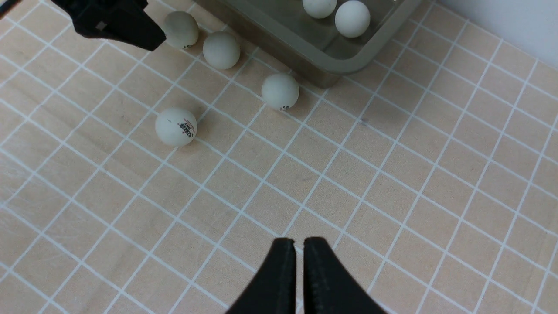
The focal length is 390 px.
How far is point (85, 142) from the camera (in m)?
0.41
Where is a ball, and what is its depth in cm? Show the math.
Position in the image: (175, 122)
Edges: (155, 126), (197, 126)
Span in the image = 197 - 155 = 42 px
Real span ≈ 3.9 cm
Distance = focal length · real span / span in the image = 390 · 3.9 / 42 = 36.2 cm
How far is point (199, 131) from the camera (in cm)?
41.9
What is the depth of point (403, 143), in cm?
43.3
